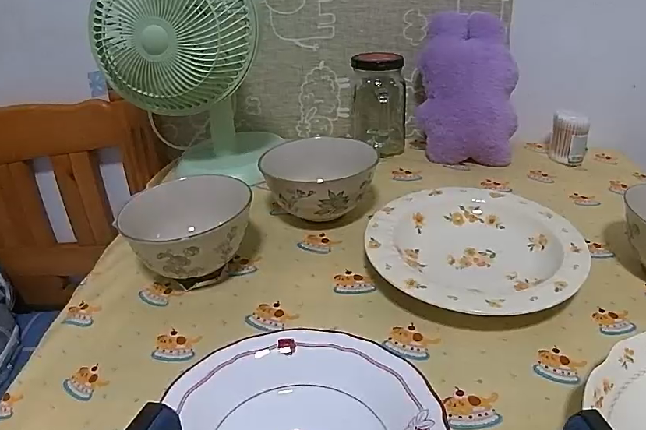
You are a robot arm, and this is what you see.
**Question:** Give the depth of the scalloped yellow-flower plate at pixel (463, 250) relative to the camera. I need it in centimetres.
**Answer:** 46.1 cm

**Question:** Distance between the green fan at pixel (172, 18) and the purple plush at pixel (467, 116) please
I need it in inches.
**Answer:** 15.3 in

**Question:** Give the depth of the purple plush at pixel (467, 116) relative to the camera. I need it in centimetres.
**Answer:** 60.7 cm

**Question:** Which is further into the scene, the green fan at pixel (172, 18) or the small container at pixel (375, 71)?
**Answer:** The small container

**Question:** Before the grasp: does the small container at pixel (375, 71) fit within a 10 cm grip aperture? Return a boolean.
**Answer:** True

